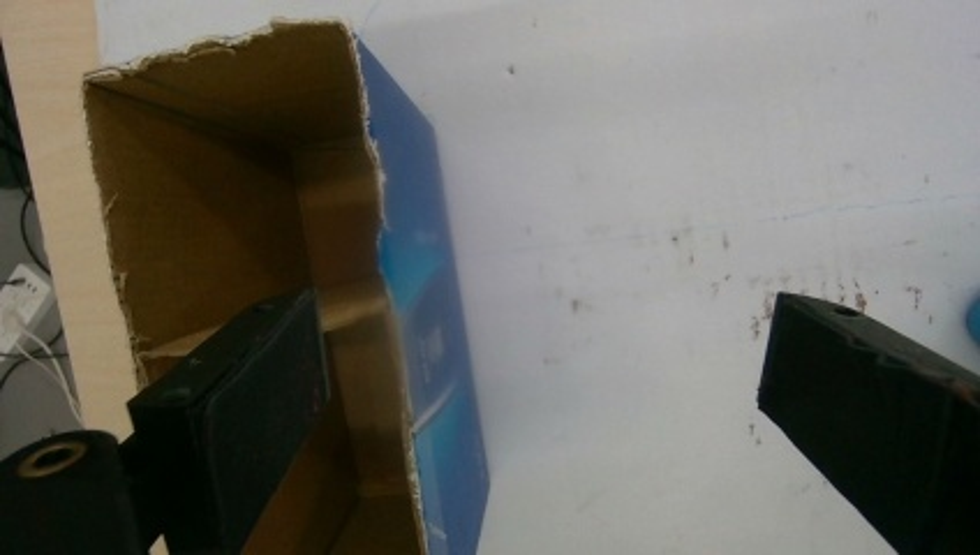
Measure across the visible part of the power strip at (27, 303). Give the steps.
Real size ≈ 19.0 cm
Opposite edges: (27, 264), (27, 350)
Size in pixels = 350 - 264 = 86 px
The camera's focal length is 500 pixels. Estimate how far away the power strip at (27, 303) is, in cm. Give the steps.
Depth = focal length * real size / size in pixels = 500 * 19.0 / 86 = 110.5 cm
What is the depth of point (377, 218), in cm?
32.8
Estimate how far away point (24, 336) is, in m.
1.092
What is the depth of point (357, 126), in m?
0.299
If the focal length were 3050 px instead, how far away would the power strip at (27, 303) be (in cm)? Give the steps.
Depth = focal length * real size / size in pixels = 3050 * 19.0 / 86 = 673.8 cm
